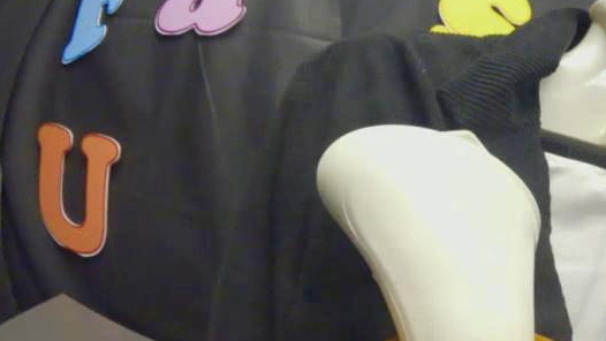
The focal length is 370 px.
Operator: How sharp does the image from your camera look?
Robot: Slightly soft and grainy
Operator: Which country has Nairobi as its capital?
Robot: Kenya
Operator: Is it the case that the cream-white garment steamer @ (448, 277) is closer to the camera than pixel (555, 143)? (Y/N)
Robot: Y
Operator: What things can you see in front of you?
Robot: I can see colourful letters on dark fabric, a black ribbed piece of cloth, a smooth cream-white object and a grey corner at the lower left.
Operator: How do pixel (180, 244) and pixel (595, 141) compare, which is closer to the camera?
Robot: pixel (595, 141)
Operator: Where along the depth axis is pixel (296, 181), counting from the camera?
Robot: About 7.0 inches.
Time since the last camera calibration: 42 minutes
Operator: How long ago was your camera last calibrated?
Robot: My camera was last calibrated 42 minutes ago.
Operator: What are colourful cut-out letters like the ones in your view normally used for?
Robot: They are normally used to spell out words or names as decoration or for learning.
